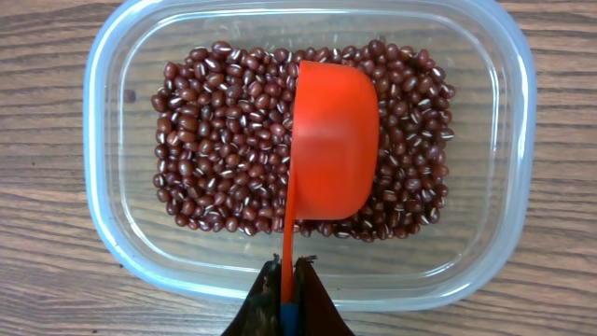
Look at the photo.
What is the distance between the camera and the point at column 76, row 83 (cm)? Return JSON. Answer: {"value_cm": 18.9}
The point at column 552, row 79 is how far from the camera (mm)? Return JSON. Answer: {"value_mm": 164}
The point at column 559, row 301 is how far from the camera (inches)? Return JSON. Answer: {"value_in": 6.8}
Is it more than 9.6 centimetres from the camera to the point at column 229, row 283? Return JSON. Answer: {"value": true}
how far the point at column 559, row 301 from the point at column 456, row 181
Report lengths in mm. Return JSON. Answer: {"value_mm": 91}
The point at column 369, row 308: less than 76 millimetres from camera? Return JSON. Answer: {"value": false}
